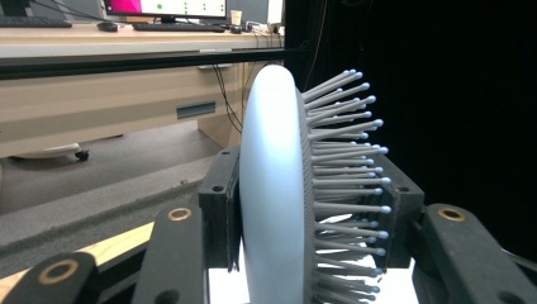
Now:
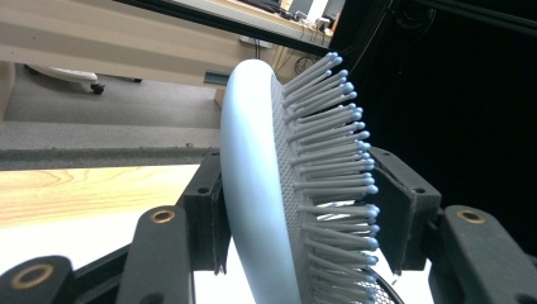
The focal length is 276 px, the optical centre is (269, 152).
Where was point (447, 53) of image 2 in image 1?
[399, 18]
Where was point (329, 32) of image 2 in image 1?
[283, 31]
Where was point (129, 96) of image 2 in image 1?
[115, 153]
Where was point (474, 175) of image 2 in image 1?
[463, 127]
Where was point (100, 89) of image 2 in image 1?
[85, 154]
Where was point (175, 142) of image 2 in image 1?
[169, 183]
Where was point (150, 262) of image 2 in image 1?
on the gripper
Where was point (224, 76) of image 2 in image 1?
[196, 107]
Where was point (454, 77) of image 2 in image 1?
[413, 39]
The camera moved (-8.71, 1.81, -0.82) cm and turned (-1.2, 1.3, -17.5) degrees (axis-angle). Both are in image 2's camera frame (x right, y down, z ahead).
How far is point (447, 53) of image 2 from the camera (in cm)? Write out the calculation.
Same point in image 1: (399, 18)
Lens distortion: small
With the camera's turn undone = (399, 18) rotated by (1.2, -1.3, 17.5) degrees = (427, 57)
Parallax in x = 427 − 447 = -20 px
Pixels from centre = 427 − 269 = 158 px
Depth = (focal length × move right − pixels from centre × move ahead) / parallax = (276 × (-8.71) − 158 × (-0.82)) / (-20) = (-2403.96 − (-129.56)) / (-20) = -2274.4 / (-20) = 113.7 cm
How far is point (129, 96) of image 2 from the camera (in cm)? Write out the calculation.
Same point in image 1: (115, 153)
Lens distortion: small
With the camera's turn undone = (115, 153) rotated by (1.2, -1.3, 17.5) degrees = (114, 99)
Parallax in x = 114 − 129 = -15 px
Pixels from centre = 114 − 269 = -155 px
Depth = (focal length × move right − pixels from centre × move ahead) / parallax = (276 × (-8.71) − (-155) × (-0.82)) / (-15) = (-2403.96 − 127.1) / (-15) = -2531.06 / (-15) = 168.7 cm
